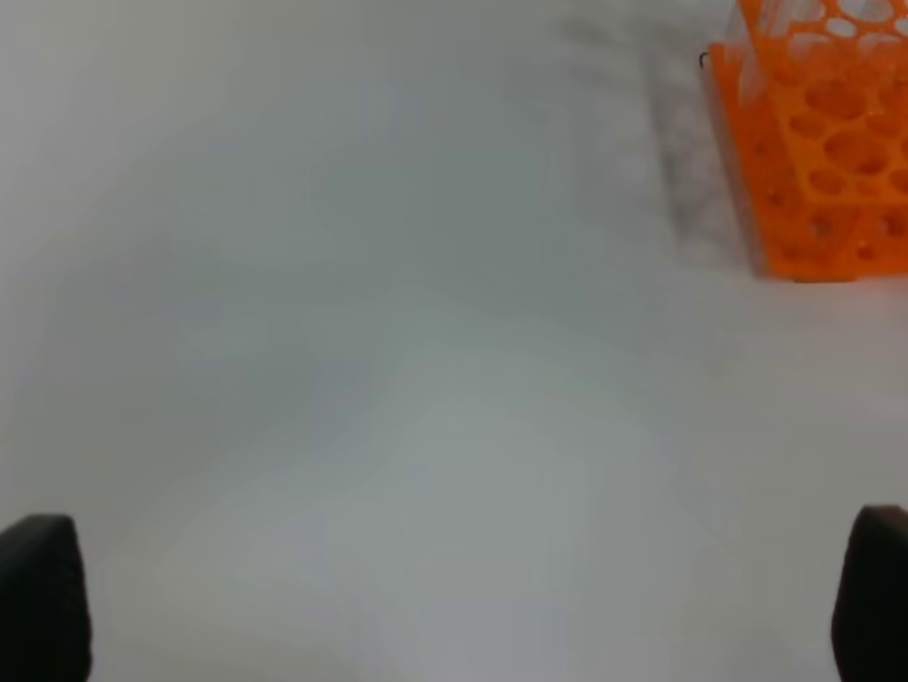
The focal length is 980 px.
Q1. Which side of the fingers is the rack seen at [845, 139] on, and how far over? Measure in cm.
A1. That's 16.4 centimeters right.

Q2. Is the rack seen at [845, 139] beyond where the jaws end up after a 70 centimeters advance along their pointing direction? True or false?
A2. false

